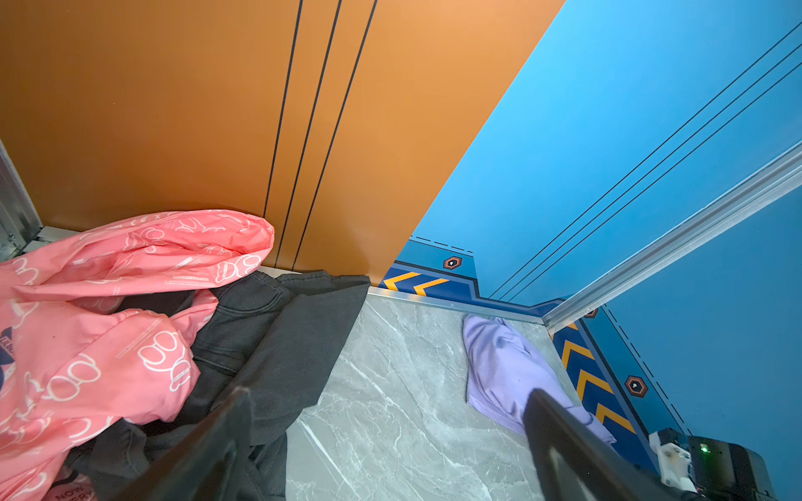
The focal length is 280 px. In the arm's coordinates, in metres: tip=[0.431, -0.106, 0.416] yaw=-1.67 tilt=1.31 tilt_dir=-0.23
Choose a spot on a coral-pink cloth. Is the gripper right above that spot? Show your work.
Coral-pink cloth: at (98, 368)
Where the gripper would land: below the picture
Error right in the picture ≈ -0.184 m
Error up in the picture ≈ 0.091 m
Picture right, in the arm's axes = (cos(yaw), sin(yaw)) = (cos(-1.67), sin(-1.67)) = (-0.099, -0.995)
Picture up, in the arm's axes = (-sin(yaw), cos(yaw)) = (0.995, -0.099)
Move = error right × picture right + error up × picture up = -0.184 × (-0.099, -0.995) + 0.091 × (0.995, -0.099) = (0.109, 0.174) m
Goal = tip + move = (0.431, -0.106) + (0.109, 0.174) = (0.540, 0.068) m
Distance to move = √(0.109² + 0.174²) = 0.205 m
Lined up (within 0.02 m)? 0.205 ≥ 0.02, so no
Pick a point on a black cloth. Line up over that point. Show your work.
Black cloth: at (271, 340)
Where the gripper would land: below the picture
Error right in the picture ≈ -0.038 m
Error up in the picture ≈ 0.178 m
Picture right, in the arm's axes = (cos(yaw), sin(yaw)) = (cos(-1.67), sin(-1.67)) = (-0.099, -0.995)
Picture up, in the arm's axes = (-sin(yaw), cos(yaw)) = (0.995, -0.099)
Move = error right × picture right + error up × picture up = -0.038 × (-0.099, -0.995) + 0.178 × (0.995, -0.099) = (0.181, 0.020) m
Goal = tip + move = (0.431, -0.106) + (0.181, 0.020) = (0.612, -0.086) m
Distance to move = √(0.181² + 0.020²) = 0.182 m
Lined up before the move (within 0.02 m)? 0.182 ≥ 0.02, so no
